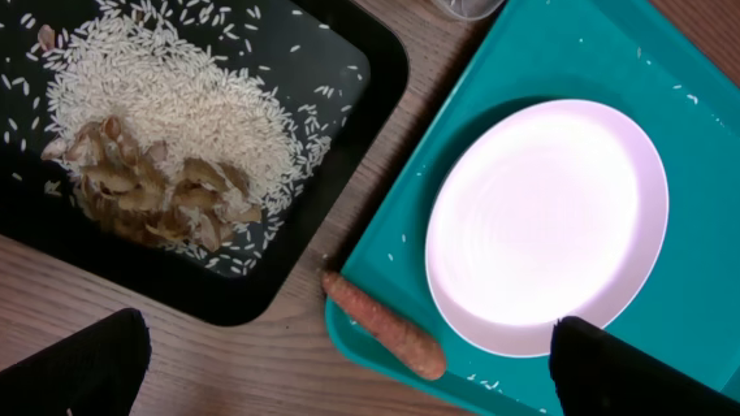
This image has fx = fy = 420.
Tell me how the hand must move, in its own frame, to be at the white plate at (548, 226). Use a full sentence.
It's 14.3 cm right, 9.0 cm down and 18.9 cm forward in the gripper's frame.
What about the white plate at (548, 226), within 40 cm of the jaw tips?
Yes.
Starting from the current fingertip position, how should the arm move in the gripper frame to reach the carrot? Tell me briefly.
Estimate: 4.0 cm right, 14.5 cm down and 13.1 cm forward.
